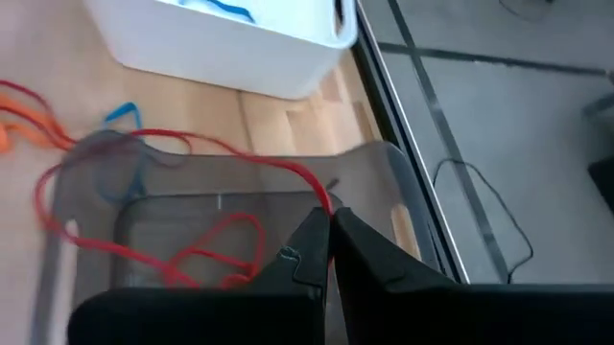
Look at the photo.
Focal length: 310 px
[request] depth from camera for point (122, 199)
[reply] Around 0.215 metres.
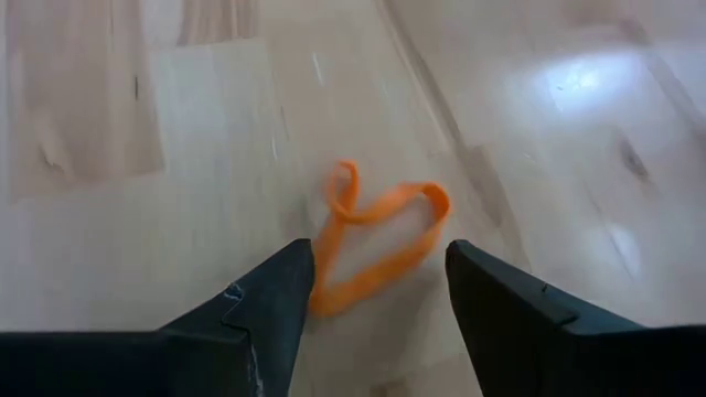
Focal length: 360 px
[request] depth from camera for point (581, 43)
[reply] Around 0.168 metres.
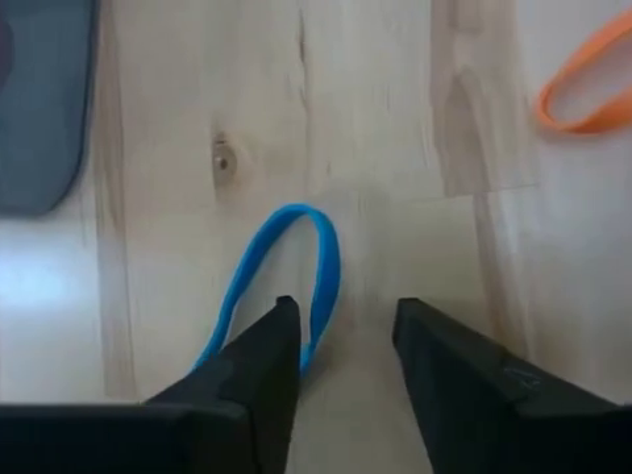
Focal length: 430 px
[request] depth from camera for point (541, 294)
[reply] Around 0.100 metres.
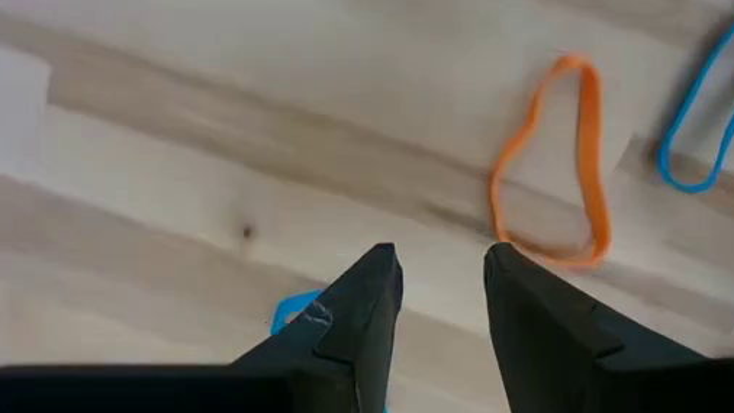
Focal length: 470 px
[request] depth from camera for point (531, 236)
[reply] Around 0.163 metres.
